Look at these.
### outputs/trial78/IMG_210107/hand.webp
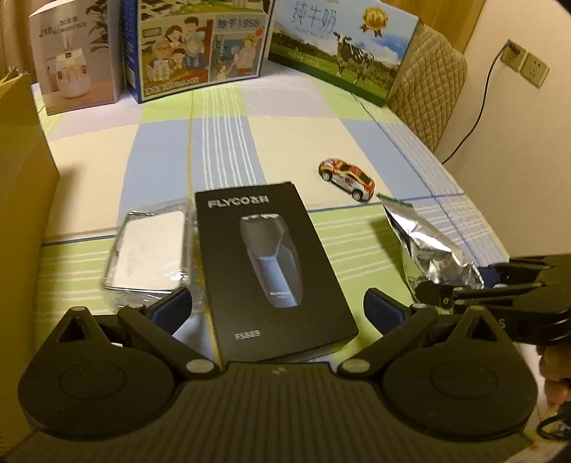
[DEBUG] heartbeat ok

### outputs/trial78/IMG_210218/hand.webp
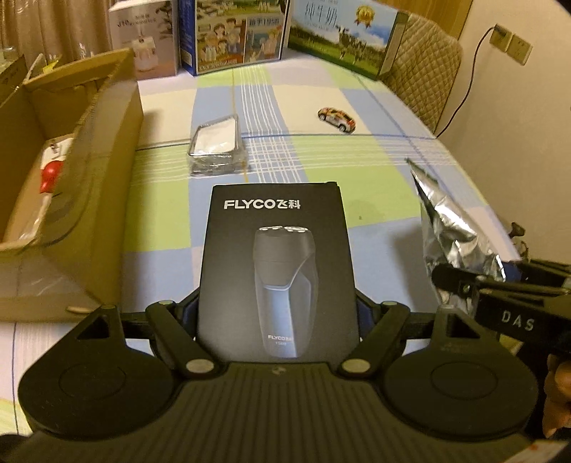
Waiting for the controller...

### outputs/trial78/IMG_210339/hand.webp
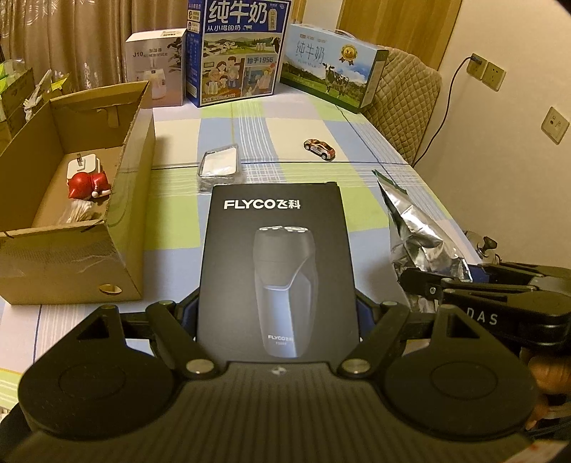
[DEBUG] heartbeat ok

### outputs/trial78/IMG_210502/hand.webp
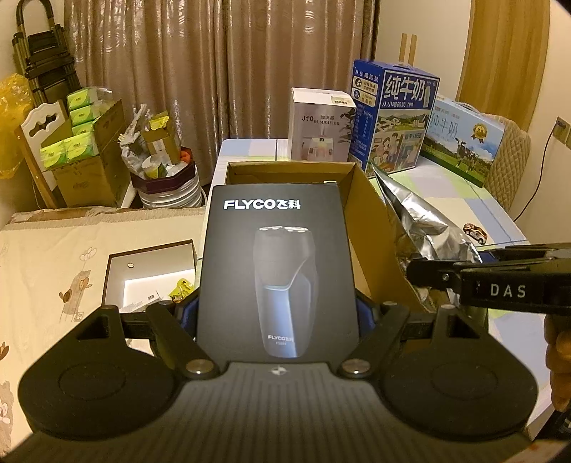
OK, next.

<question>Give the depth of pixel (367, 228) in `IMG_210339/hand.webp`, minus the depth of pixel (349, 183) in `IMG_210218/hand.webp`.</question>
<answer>0.06 m</answer>
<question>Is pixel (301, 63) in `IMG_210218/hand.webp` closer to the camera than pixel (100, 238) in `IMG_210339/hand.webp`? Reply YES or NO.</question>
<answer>NO</answer>
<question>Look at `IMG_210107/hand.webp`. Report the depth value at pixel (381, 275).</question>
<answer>0.22 m</answer>
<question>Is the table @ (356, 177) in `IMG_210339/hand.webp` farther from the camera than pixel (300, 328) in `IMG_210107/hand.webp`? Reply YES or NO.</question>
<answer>YES</answer>
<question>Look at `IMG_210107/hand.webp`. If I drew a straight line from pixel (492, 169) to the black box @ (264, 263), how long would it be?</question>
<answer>0.87 m</answer>
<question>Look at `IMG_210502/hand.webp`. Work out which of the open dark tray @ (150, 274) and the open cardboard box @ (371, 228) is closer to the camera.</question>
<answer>The open cardboard box</answer>
